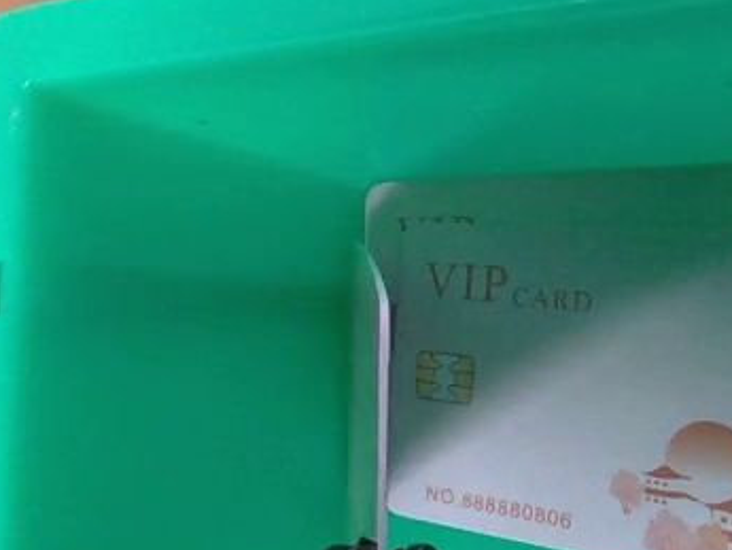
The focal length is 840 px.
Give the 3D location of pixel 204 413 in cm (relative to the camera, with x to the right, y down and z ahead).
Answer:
(-2.5, 2.1, 12.8)

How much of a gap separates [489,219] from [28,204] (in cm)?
7.7

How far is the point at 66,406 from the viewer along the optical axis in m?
0.106

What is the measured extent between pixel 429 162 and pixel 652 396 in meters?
0.052

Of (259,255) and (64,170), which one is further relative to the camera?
(259,255)

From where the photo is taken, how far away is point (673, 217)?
0.130 m

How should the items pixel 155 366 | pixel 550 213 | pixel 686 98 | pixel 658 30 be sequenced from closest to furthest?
pixel 658 30
pixel 686 98
pixel 155 366
pixel 550 213

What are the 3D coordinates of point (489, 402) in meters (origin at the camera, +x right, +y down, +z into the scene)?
(0.022, 0.022, 0.145)

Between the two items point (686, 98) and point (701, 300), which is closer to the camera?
point (686, 98)

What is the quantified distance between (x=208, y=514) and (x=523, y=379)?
56mm

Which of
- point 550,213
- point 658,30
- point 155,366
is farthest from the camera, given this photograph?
point 550,213

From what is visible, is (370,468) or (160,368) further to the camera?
(370,468)

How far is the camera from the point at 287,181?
0.141 m

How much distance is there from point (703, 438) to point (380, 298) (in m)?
0.059

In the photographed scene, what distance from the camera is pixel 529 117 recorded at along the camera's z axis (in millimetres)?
107

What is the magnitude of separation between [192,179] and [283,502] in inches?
2.32

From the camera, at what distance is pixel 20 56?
0.102 m

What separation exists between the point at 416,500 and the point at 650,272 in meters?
0.058

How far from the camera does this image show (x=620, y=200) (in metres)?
0.134

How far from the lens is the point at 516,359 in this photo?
143 millimetres

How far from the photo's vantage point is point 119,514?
0.114m

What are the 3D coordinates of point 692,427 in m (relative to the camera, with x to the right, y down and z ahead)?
(0.051, 0.024, 0.128)

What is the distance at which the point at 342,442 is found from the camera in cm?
15.9
